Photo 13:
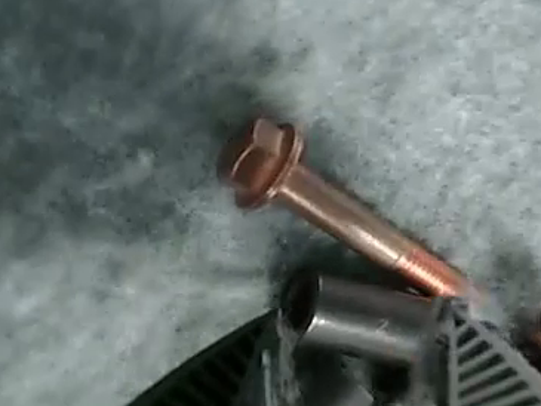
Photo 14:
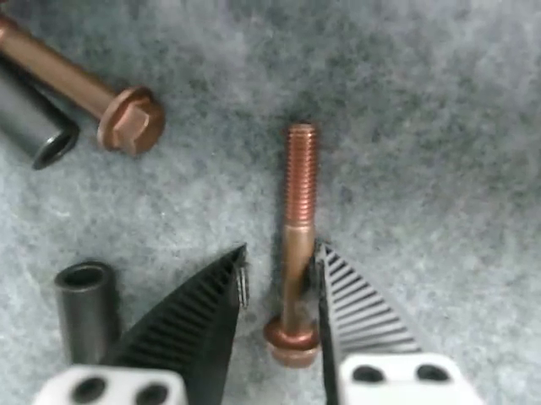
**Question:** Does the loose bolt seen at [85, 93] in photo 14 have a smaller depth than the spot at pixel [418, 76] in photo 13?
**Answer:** yes

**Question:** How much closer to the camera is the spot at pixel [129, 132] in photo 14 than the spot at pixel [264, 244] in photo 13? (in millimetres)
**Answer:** 44

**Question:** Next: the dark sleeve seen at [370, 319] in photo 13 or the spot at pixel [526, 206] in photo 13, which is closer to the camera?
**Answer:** dark sleeve seen at [370, 319] in photo 13

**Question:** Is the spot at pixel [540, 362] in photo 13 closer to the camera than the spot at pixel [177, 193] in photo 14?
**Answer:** no

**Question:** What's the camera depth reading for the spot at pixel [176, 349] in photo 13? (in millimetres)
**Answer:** 141

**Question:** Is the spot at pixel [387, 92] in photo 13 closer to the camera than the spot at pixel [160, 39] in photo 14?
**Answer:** no

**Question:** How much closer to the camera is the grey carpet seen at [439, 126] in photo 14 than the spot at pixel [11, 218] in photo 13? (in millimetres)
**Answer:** 31

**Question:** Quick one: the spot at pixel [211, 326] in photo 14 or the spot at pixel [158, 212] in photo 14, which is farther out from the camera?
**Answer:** spot at pixel [158, 212] in photo 14

